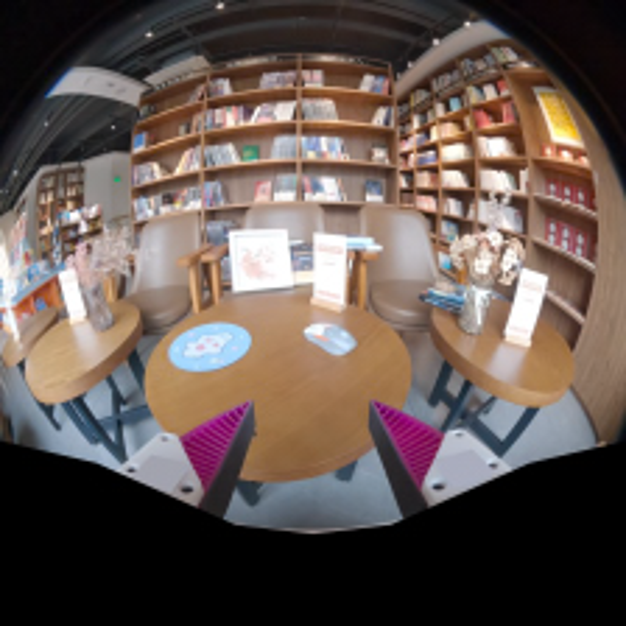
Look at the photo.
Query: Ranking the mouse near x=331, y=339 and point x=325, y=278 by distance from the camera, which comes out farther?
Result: Point x=325, y=278.
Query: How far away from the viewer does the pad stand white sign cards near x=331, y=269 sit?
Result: Roughly 0.684 m.
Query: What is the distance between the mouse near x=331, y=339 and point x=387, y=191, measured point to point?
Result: Roughly 2.111 m.
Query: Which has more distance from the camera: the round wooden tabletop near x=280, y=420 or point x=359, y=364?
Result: Point x=359, y=364.
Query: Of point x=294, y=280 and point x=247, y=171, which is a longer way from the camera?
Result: Point x=247, y=171.
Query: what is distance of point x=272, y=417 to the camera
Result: Roughly 0.359 m.
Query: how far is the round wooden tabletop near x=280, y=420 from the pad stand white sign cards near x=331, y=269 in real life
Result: Roughly 0.450 m.
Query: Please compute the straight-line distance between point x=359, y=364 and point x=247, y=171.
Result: Roughly 2.220 m.
